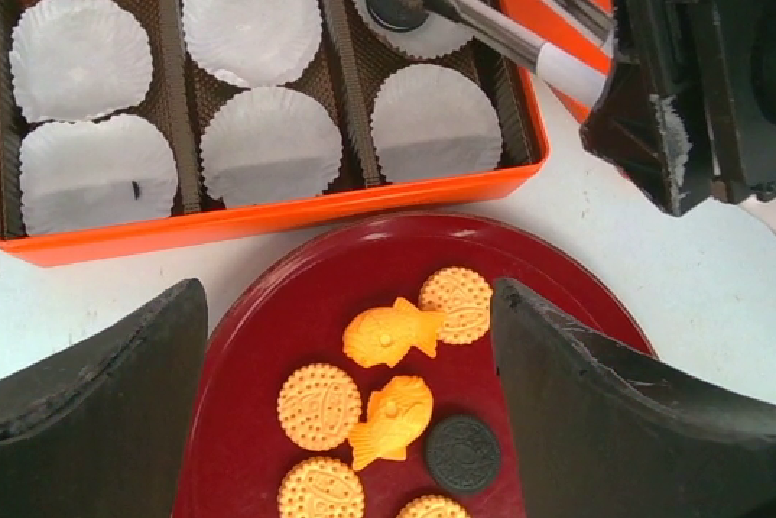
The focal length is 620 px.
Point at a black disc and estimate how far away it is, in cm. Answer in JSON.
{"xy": [464, 447], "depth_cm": 36.3}
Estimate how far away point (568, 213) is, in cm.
42.3
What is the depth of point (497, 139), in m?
0.410
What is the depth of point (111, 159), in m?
0.386
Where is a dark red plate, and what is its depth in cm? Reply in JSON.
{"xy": [361, 266], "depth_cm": 39.2}
